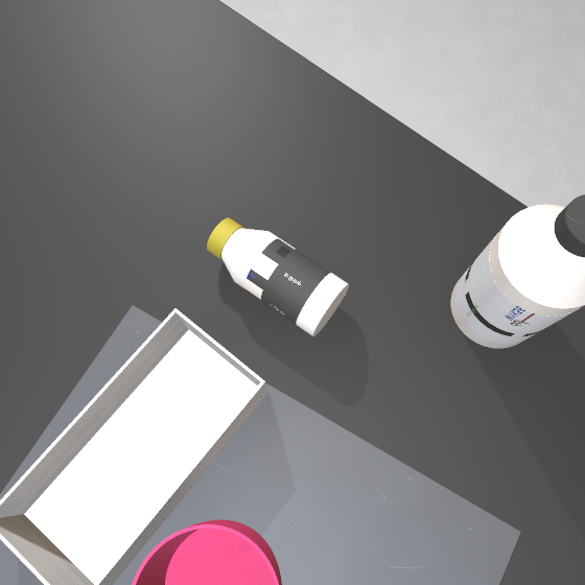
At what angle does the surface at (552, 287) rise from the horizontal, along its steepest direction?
56 degrees
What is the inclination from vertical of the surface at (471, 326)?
0 degrees
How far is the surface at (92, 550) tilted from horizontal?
0 degrees
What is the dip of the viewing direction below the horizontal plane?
72 degrees
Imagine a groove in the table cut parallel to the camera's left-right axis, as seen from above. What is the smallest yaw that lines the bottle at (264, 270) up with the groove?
36 degrees
